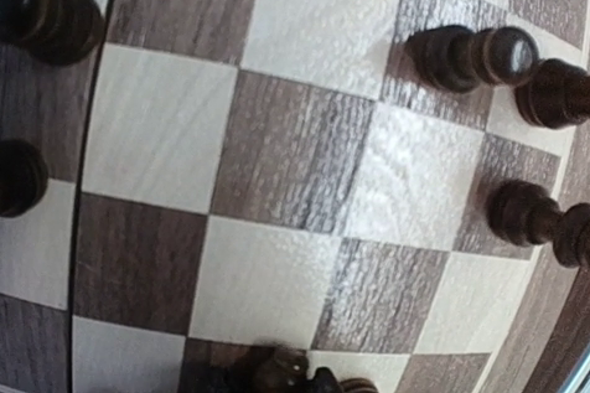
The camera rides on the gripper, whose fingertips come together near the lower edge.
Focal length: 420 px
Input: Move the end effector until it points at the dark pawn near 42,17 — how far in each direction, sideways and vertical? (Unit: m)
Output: 0.033 m left, 0.085 m up
